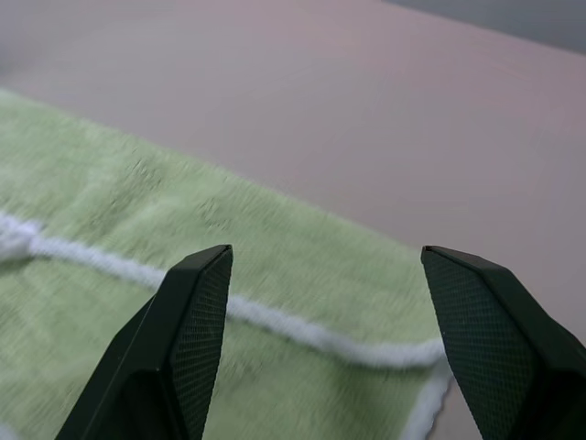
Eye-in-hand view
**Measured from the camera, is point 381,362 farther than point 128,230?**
No

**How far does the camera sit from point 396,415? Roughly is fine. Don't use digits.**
Twelve centimetres

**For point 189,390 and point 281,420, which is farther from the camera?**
Point 281,420

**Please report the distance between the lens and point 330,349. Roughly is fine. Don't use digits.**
Fourteen centimetres

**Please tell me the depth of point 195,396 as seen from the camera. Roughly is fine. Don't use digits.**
Seven centimetres

